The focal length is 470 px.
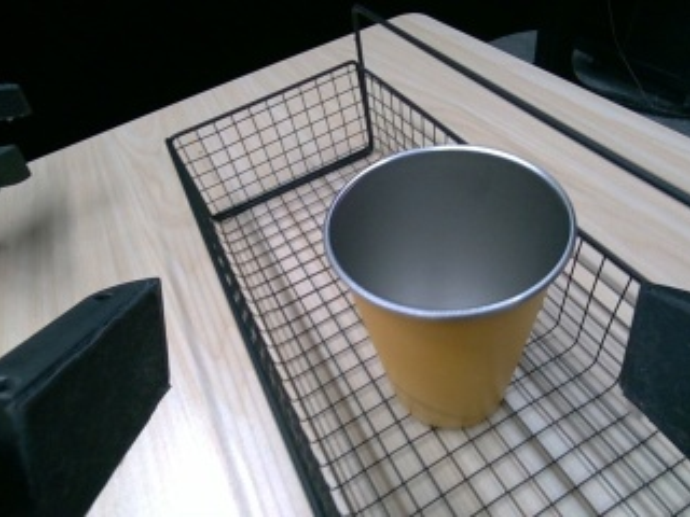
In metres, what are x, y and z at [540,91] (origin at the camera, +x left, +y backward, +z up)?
(-0.174, -0.414, 0.148)

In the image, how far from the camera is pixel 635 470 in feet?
0.67

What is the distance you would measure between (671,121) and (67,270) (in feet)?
5.51

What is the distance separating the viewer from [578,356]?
243 mm

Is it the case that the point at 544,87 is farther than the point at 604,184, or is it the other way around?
the point at 544,87

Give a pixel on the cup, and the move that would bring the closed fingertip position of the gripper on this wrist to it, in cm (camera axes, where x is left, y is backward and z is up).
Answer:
[451,291], offset (-4.6, -12.9, -1.1)

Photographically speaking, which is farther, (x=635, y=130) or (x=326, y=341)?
(x=635, y=130)

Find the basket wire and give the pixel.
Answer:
[257,324]

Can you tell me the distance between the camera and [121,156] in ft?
1.51

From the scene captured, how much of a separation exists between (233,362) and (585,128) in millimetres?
318

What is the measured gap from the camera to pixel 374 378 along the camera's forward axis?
0.25m

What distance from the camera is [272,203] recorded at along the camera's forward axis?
37.1cm

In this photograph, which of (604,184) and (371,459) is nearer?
(371,459)

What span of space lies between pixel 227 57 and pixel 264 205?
2.632 feet

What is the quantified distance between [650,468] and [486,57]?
1.306ft

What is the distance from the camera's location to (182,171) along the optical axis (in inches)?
10.88

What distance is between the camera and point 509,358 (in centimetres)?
17.4

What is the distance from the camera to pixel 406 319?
14.4 cm

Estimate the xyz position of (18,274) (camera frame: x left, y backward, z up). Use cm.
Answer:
(25.5, -36.5, -1.3)
